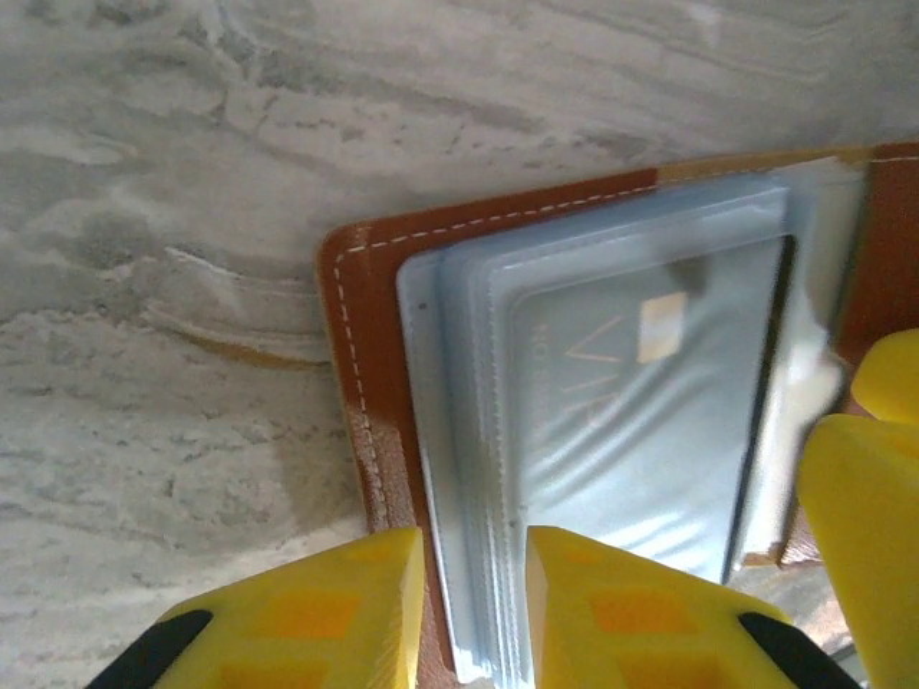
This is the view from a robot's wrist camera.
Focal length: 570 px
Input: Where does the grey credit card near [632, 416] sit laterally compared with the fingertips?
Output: Right by 27 mm.
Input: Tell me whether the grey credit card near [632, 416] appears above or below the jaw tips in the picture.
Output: Above.
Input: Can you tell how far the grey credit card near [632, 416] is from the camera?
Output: Approximately 98 mm.
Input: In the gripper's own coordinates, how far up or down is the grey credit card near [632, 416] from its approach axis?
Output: Up by 18 mm.
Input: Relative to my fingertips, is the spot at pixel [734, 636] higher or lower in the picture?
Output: Lower.
